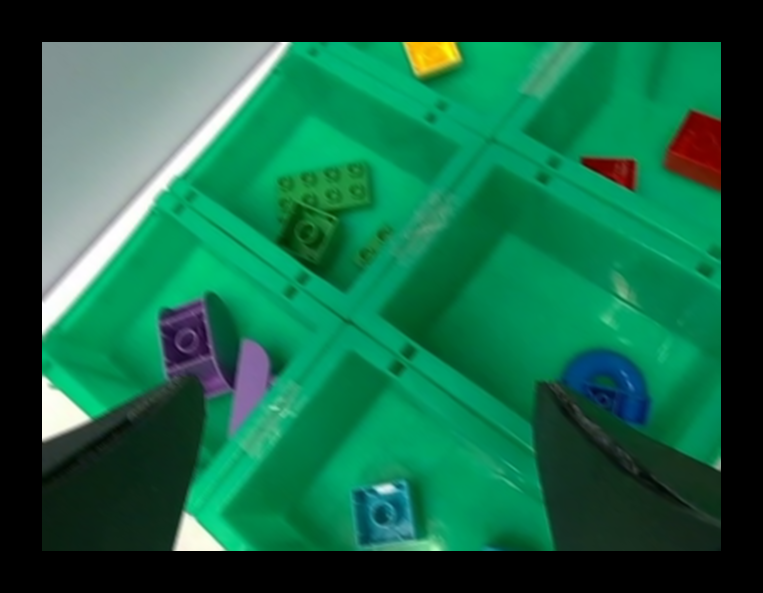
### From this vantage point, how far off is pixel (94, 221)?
Approx. 47.7 cm.

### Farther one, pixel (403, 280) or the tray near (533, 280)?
The tray near (533, 280).

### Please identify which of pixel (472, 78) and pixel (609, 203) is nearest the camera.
Pixel (609, 203).

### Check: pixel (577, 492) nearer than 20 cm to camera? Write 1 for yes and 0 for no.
1

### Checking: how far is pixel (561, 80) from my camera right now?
Approx. 35.4 cm.

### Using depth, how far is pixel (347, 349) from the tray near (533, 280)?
Approx. 13.3 cm.

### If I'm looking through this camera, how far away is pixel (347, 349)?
Approx. 32.8 cm.

